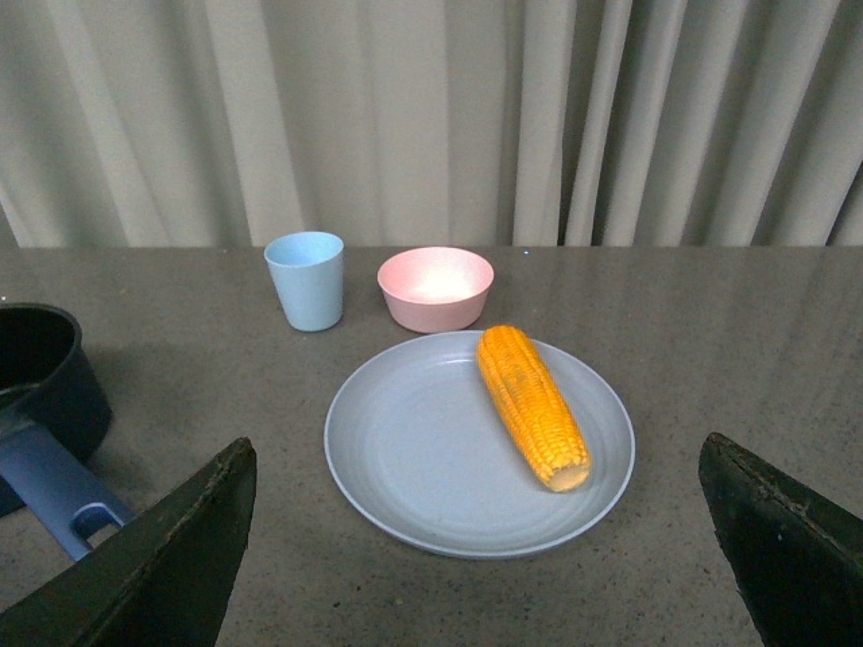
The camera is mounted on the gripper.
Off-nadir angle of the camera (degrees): 57
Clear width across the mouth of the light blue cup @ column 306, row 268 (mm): 69
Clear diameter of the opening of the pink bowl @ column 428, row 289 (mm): 105
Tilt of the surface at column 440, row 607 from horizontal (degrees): 0
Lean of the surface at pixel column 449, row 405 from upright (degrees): 89
